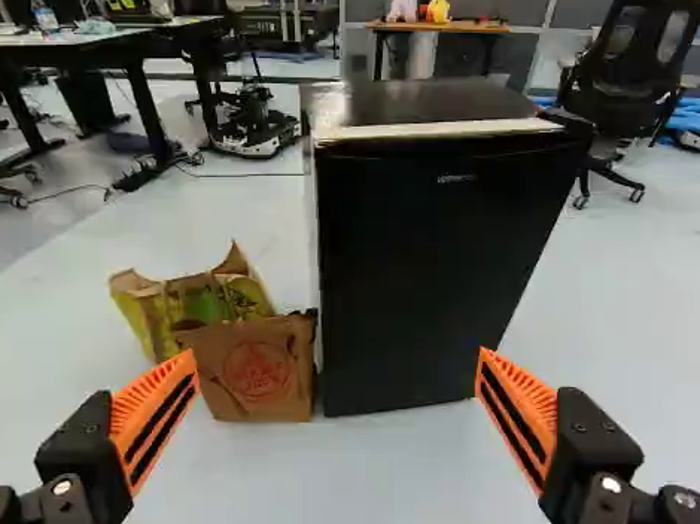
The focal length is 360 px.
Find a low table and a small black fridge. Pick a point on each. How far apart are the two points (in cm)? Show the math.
Low table: pixel (438, 24), depth ≈ 247.0 cm
Small black fridge: pixel (432, 258), depth ≈ 67.5 cm
Gap across the image ≈ 183.7 cm
Depth gap = 247.0 - 67.5 = 179.5 cm
Straight-line distance = √(gap across the image² + depth gap²) = √(183.7² + 179.5²) = 256.8 cm
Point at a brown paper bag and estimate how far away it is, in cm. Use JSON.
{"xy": [252, 369], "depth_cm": 94.0}
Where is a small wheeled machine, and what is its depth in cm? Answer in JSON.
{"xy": [252, 125], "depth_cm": 245.3}
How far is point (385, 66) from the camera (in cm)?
305.7
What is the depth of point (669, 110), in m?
1.762
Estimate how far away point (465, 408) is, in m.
1.036
